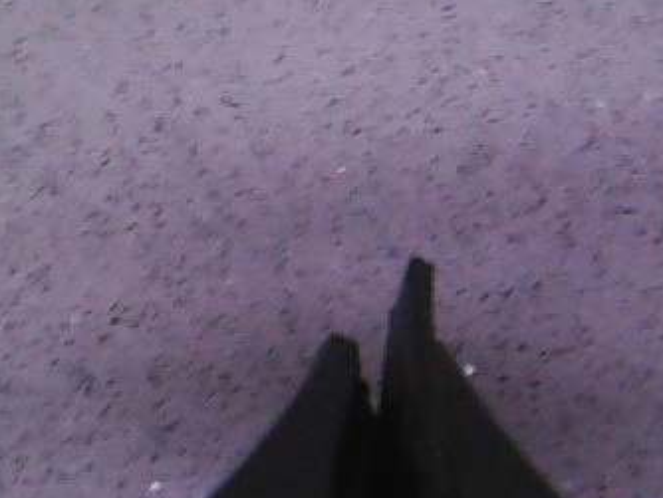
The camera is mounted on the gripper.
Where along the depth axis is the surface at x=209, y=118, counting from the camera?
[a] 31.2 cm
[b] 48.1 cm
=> [a] 31.2 cm
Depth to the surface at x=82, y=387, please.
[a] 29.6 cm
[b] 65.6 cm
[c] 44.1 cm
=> [a] 29.6 cm
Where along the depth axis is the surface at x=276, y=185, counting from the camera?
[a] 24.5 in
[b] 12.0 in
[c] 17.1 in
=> [b] 12.0 in
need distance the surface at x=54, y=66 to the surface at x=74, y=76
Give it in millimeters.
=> 8 mm.
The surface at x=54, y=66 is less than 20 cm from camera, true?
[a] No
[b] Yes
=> [a] No
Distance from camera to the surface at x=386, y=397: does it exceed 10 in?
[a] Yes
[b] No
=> [b] No
